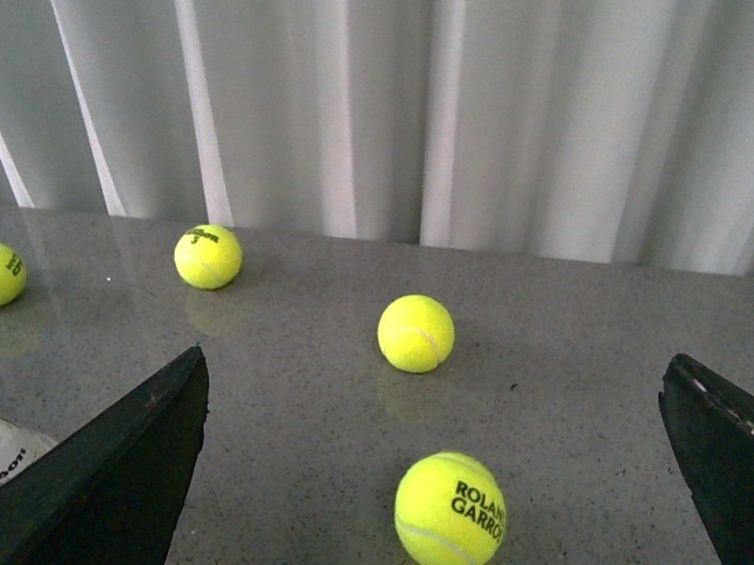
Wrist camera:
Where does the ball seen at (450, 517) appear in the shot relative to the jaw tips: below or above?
below
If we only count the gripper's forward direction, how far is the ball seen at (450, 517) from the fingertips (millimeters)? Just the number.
107
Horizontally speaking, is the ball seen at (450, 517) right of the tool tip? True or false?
true
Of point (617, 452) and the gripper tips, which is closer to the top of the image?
the gripper tips
